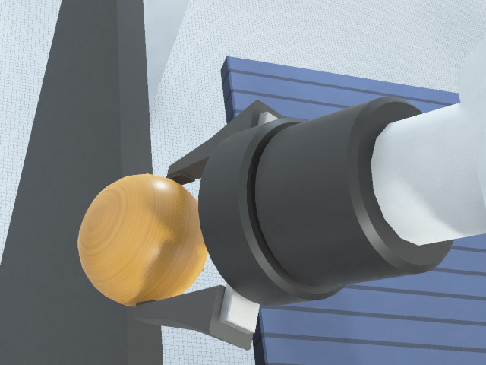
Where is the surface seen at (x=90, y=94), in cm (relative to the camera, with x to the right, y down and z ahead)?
(-12.2, -7.0, 78.7)

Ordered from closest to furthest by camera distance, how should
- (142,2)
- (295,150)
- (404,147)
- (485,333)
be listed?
(404,147) → (295,150) → (142,2) → (485,333)

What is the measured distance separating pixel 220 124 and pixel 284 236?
174.8 cm

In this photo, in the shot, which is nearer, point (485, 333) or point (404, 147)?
point (404, 147)

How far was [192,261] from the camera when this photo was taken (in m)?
0.502

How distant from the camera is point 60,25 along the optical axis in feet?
3.468

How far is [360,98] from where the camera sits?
1177 mm

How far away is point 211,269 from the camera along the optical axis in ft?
6.234

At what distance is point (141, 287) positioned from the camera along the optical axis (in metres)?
0.495

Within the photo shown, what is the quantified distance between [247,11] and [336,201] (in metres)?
2.074

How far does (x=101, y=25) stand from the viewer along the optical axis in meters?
0.776

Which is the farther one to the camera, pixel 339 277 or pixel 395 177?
pixel 339 277

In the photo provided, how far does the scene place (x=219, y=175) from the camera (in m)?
0.431

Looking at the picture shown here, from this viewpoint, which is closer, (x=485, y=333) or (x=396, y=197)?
(x=396, y=197)

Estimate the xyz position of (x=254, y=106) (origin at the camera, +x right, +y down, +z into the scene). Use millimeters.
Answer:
(6, -38, 486)

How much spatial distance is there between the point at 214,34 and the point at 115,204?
186.1 centimetres

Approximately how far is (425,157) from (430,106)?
0.860 m

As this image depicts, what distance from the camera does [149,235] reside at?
1.603 ft

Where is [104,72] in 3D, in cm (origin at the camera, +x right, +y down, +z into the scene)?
(-10.3, -8.2, 73.4)

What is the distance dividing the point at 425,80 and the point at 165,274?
2.055m

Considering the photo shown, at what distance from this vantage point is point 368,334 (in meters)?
0.963

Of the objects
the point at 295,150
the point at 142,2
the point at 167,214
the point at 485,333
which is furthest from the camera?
the point at 485,333

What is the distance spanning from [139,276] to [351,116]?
0.153 metres
